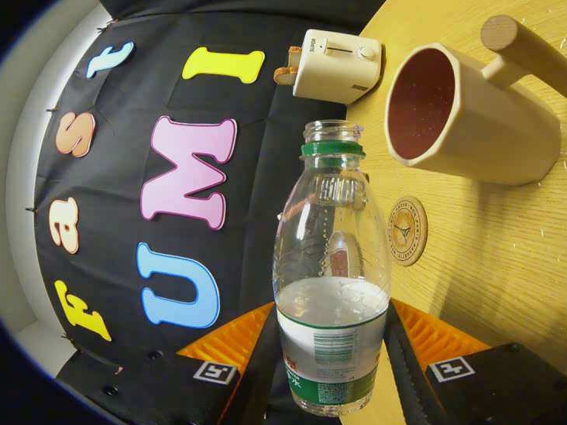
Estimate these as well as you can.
[request] Give a pixel on a small round wooden coaster, and its distance along the optical axis in inches.
[reply] x=407, y=231, 12 inches
[request] Give me the depth of the surface at x=173, y=278. Measure in inches. Roughly is fine.
[reply] 29
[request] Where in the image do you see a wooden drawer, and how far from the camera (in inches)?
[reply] not in view
[request] Please verify whether the lens is less than 2 inches from the surface at x=433, y=154.
[reply] nope
[request] Where in the image can you see a small cream toaster?
[reply] x=337, y=66
